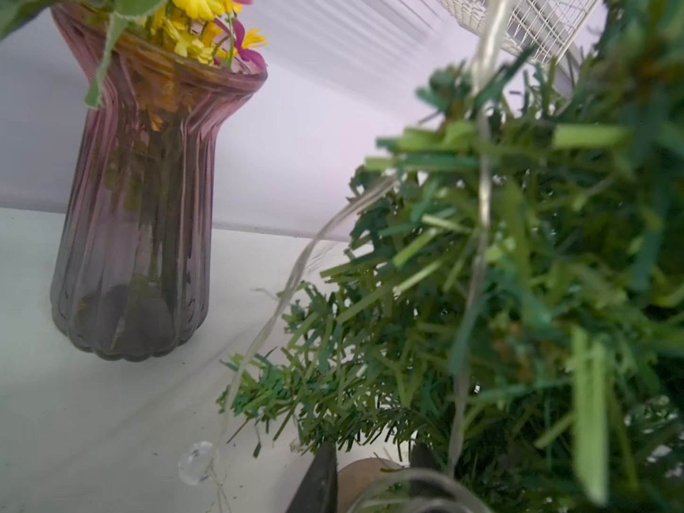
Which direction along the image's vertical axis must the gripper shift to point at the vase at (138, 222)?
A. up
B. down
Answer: A. up
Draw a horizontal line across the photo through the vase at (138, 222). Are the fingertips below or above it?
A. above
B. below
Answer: B. below
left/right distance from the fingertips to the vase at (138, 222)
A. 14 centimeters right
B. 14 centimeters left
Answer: B. 14 centimeters left
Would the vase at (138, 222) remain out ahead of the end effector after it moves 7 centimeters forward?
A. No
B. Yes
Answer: B. Yes
